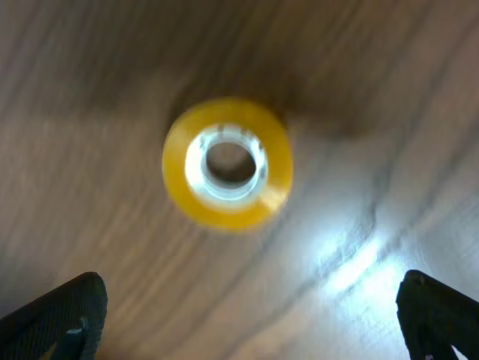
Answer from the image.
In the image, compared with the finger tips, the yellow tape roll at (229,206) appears higher.
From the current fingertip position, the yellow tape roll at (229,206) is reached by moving 0.008 meters to the left, 0.001 meters up and 0.052 meters forward.
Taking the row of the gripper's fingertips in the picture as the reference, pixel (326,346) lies below it.
